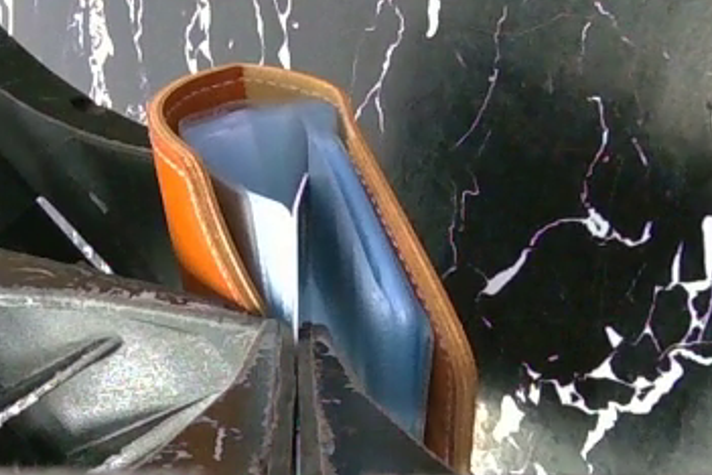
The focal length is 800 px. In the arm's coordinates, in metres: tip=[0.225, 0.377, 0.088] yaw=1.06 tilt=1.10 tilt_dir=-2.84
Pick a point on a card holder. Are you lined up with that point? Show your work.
Card holder: pixel (307, 163)
Spot straight below the gripper: (549, 285)
Offset right in the picture ≈ -0.009 m
Offset up in the picture ≈ 0.033 m
Picture right, in the arm's axes = (cos(yaw), sin(yaw)) = (cos(1.06), sin(1.06)) = (0.489, 0.872)
Picture up, in the arm's axes = (-sin(yaw), cos(yaw)) = (-0.872, 0.489)
Move = offset right × picture right + offset up × picture up = -0.009 × (0.489, 0.872) + 0.033 × (-0.872, 0.489) = (-0.033, 0.008) m
New position = tip + move = (0.225, 0.377) + (-0.033, 0.008) = (0.192, 0.385) m
Distance to move = √((-0.033)² + 0.008²) = 0.034 m
Lined up (within 0.02 m)? 0.034 ≥ 0.02, so no
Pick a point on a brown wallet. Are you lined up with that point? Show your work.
Brown wallet: pixel (199, 232)
Spot straight below the gripper: (549, 285)
Offset right in the picture ≈ -0.013 m
Offset up in the picture ≈ 0.021 m
Picture right, in the arm's axes = (cos(yaw), sin(yaw)) = (cos(1.06), sin(1.06)) = (0.489, 0.872)
Picture up, in the arm's axes = (-sin(yaw), cos(yaw)) = (-0.872, 0.489)
Move = offset right × picture right + offset up × picture up = -0.013 × (0.489, 0.872) + 0.021 × (-0.872, 0.489) = (-0.025, -0.001) m
New position = tip + move = (0.225, 0.377) + (-0.025, -0.001) = (0.200, 0.376) m
Distance to move = √((-0.025)² + (-0.001)²) = 0.025 m
Lined up (within 0.02 m)? 0.025 ≥ 0.02, so no
